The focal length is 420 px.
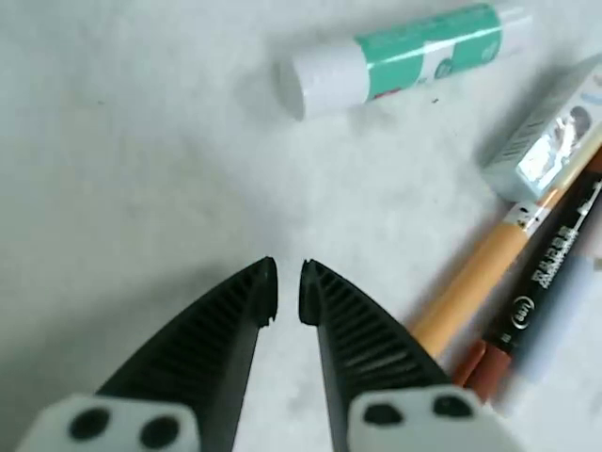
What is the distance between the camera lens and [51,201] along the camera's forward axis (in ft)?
0.462

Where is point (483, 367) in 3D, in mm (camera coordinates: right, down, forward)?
(78, 63, 191)

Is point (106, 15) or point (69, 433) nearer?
point (69, 433)

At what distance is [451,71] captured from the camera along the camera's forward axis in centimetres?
17.4

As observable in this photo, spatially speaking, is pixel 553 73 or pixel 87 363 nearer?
pixel 87 363

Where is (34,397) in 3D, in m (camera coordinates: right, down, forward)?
(-0.091, 0.057, 0.140)

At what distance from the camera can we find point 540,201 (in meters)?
0.185

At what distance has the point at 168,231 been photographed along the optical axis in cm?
15.1

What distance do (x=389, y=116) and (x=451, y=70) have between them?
0.031 meters

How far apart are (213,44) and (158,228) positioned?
0.069 m

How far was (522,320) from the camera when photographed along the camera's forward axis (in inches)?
7.63

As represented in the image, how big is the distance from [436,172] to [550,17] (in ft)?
0.308

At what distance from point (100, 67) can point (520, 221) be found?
0.176 m

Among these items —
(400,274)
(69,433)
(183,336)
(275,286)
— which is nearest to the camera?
(69,433)

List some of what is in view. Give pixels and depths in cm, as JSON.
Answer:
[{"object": "dark red pen", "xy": [536, 293], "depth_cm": 19.4}, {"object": "green-and-white glue stick", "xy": [404, 56], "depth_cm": 16.3}, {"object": "orange pen", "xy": [480, 274], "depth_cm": 18.2}, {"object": "small white box", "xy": [555, 131], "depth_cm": 18.3}]

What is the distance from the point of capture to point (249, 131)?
0.519 ft

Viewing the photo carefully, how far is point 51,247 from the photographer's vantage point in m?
0.141

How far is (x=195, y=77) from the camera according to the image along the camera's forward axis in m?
0.153
